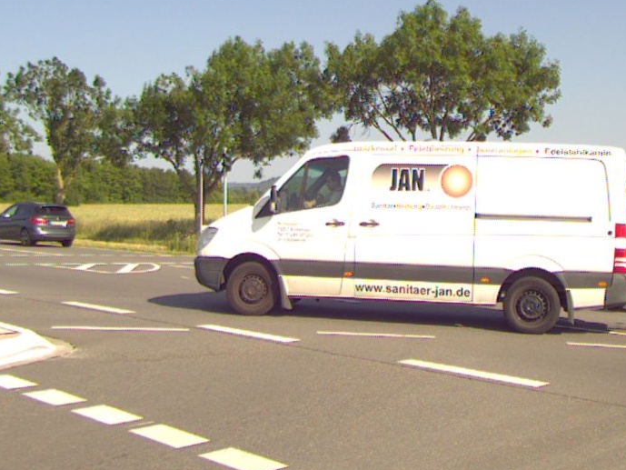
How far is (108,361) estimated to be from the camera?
7.81 meters

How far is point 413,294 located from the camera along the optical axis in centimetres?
1137

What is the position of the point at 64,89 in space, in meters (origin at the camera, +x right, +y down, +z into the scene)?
(-14.23, -8.05, 51.91)

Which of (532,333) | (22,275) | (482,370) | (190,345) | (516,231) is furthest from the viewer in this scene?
(22,275)

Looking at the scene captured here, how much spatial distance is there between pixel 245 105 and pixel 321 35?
853 cm

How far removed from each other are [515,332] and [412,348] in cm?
210

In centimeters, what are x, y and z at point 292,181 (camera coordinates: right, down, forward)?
(-26, -68, 1170)

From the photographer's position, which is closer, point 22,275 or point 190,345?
point 190,345

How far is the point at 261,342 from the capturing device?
360 inches

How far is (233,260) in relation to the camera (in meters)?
12.0

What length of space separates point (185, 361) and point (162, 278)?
28.1 ft

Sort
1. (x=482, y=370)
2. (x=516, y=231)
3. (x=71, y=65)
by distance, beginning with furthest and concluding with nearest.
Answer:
(x=71, y=65), (x=516, y=231), (x=482, y=370)

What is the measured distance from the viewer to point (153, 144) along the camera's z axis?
46.5 metres

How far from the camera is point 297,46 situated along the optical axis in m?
42.3

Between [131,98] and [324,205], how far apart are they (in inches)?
1440

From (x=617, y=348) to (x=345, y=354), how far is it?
3.03 m

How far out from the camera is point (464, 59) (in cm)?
3249

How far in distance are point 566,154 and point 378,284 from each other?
2.82 m

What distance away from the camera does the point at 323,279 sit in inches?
459

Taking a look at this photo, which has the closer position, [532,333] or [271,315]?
[532,333]

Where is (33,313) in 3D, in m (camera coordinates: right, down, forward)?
(-3.25, 0.87, 10.64)

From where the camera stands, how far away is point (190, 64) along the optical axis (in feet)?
131

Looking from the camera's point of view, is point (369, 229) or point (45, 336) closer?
point (45, 336)
